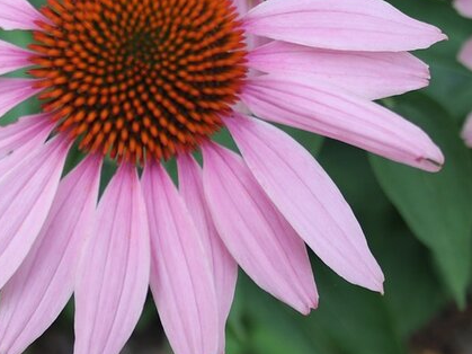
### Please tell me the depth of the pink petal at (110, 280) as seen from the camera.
Close to 19.0 cm.

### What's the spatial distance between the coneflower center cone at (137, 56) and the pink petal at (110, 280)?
I'd say 3.6 cm.

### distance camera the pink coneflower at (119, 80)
Roughly 20.2 cm.

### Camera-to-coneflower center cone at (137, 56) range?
Its depth is about 20.3 cm.

